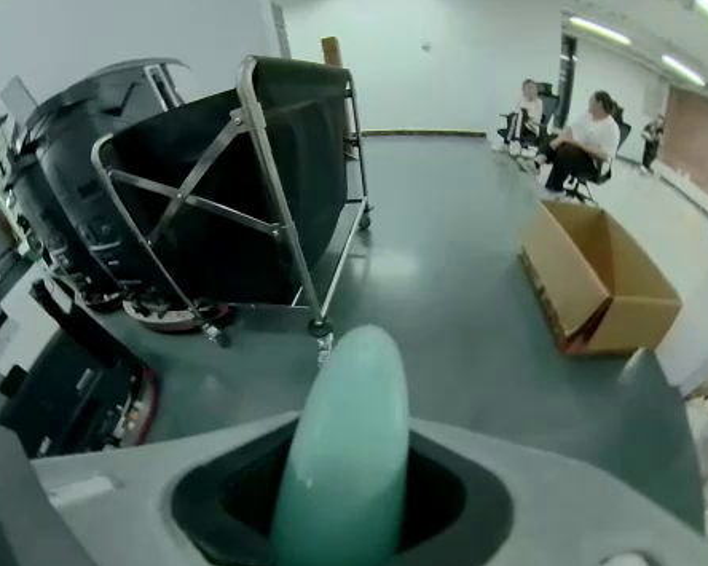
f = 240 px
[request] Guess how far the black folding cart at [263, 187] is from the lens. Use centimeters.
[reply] 42.0
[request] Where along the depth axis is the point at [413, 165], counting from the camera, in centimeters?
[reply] 218.4
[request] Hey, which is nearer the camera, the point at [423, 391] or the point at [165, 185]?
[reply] point at [165, 185]
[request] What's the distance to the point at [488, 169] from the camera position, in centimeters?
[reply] 207.9
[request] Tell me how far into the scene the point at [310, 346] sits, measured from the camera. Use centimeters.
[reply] 86.3
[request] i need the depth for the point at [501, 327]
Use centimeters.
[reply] 81.7
